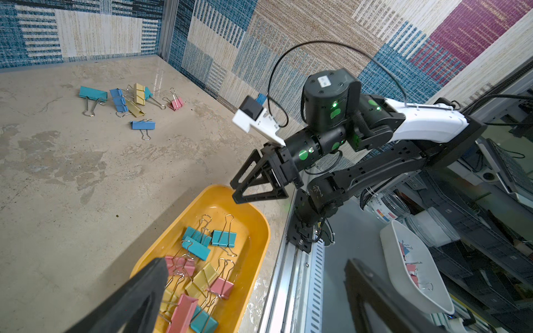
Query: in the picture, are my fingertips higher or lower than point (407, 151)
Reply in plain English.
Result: The fingertips are lower in the picture.
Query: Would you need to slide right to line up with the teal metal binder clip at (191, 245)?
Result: No
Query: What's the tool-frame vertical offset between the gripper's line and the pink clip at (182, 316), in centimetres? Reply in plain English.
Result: 21.4 cm down relative to the gripper axis.
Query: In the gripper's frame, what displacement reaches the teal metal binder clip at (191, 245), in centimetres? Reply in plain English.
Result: The gripper should go 11.6 cm left, 18.4 cm down and 16.7 cm forward.
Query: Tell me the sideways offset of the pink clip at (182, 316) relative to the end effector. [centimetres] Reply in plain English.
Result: Maybe 10.7 cm left.
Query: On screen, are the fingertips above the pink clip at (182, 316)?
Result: Yes.
